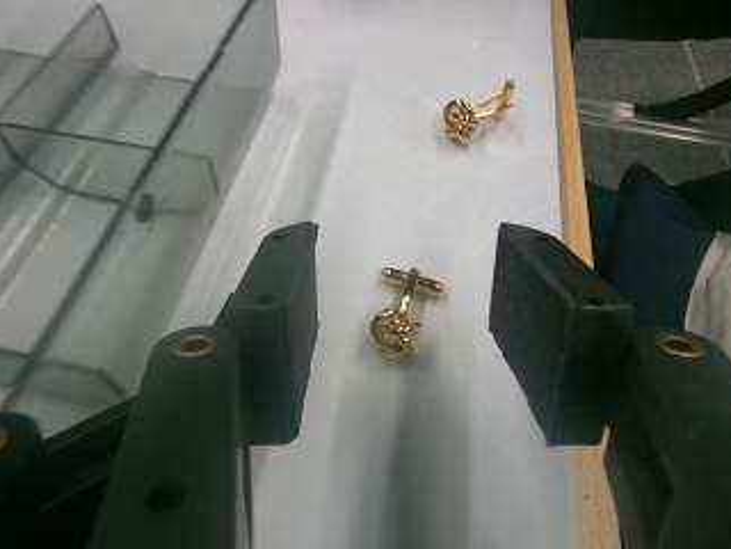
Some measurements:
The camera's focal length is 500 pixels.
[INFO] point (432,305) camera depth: 136 mm
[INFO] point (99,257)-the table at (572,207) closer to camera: point (99,257)
